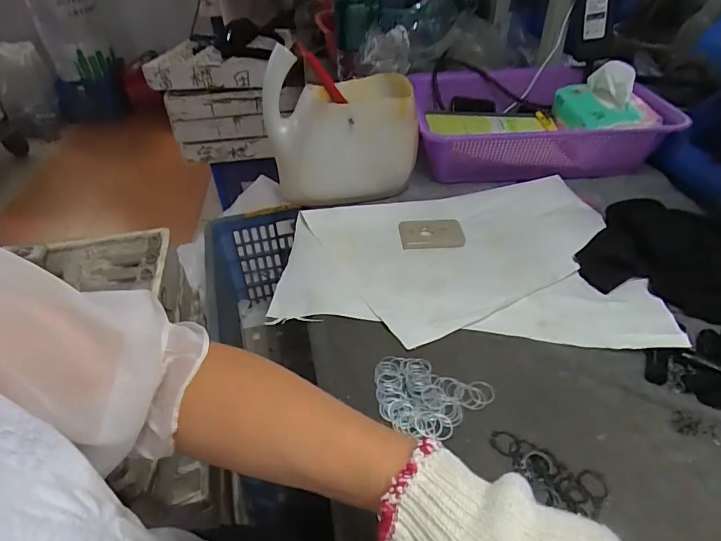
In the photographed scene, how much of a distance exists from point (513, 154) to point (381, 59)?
1.237 ft

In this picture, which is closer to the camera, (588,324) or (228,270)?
(588,324)

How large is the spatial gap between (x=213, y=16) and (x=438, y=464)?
239.1 cm

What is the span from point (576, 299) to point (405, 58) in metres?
0.610

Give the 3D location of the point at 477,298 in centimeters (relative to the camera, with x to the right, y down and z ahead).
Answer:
(12.3, 3.0, 48.1)

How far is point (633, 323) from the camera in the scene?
0.455m

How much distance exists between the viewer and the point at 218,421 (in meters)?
0.281

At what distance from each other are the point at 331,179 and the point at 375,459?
45.2 cm

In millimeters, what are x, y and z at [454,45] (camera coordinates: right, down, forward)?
(186, -451, 907)

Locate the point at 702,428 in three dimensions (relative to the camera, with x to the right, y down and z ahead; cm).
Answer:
(27.5, 12.8, 37.9)

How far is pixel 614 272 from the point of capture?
509 mm

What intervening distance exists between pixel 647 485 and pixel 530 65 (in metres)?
0.688

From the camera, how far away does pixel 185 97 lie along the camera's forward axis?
150.8 centimetres

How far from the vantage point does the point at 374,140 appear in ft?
1.889

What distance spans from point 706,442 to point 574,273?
7.85 inches

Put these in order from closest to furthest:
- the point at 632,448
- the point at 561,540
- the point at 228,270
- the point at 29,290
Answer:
the point at 561,540 < the point at 29,290 < the point at 632,448 < the point at 228,270

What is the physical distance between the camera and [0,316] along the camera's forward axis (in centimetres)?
20.8

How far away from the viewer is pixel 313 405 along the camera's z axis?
0.267 metres

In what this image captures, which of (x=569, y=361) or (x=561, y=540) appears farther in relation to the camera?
(x=569, y=361)

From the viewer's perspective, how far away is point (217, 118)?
1550 millimetres

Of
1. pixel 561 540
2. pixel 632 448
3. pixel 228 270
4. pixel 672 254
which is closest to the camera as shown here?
pixel 561 540

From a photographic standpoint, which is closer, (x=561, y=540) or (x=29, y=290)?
(x=561, y=540)

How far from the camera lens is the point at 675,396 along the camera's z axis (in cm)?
39.8
